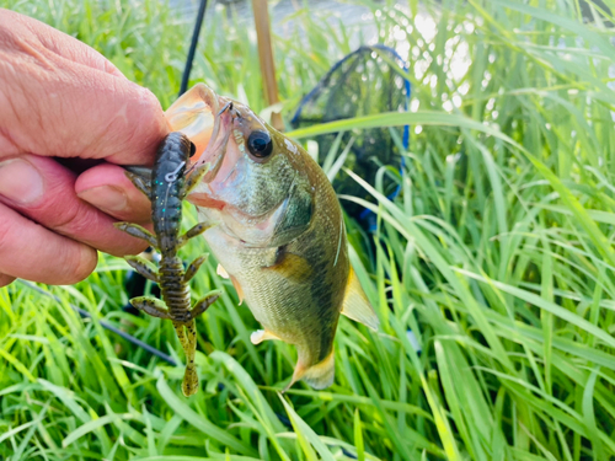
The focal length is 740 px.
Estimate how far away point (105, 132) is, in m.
0.269
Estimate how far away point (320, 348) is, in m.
0.333
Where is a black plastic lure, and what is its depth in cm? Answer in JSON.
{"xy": [170, 244], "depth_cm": 25.0}
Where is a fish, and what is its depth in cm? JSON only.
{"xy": [272, 229], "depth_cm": 29.0}
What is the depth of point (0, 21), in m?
0.255
